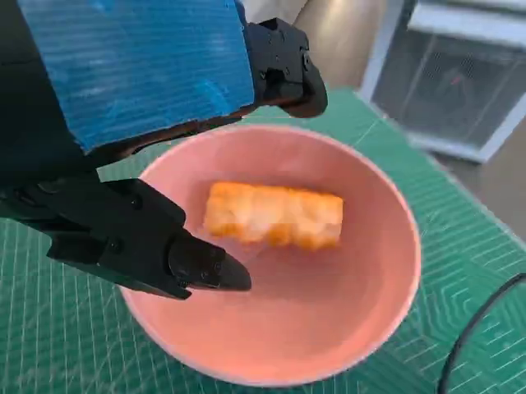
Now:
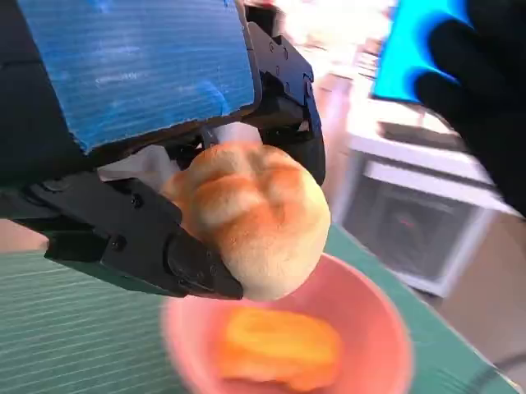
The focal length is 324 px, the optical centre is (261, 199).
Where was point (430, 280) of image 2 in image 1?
[474, 147]
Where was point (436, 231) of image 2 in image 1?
[491, 90]
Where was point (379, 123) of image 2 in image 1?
out of view
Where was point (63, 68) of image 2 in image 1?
on the gripper
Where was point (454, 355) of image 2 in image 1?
[478, 239]
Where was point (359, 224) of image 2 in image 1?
[396, 88]
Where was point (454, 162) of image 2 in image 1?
out of view
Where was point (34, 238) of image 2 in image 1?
hidden
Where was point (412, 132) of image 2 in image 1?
out of view
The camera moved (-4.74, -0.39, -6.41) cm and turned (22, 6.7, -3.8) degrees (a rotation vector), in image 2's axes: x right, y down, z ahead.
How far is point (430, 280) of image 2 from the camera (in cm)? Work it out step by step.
Match in image 1: (474, 147)
Lens distortion: small
With the camera's turn undone = (474, 147) rotated by (-22, -6.7, 3.8) degrees = (426, 285)
Parallax in y = 285 − 280 = 5 px, too small to triangulate
Estimated depth ≈ 128.8 cm
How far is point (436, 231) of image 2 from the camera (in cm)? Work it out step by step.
Match in image 1: (491, 90)
Lens distortion: small
With the camera's turn undone = (491, 90) rotated by (-22, -6.7, 3.8) degrees = (432, 234)
Parallax in x = 432 − 436 = -4 px, too small to triangulate
Estimated depth ≈ 118.5 cm
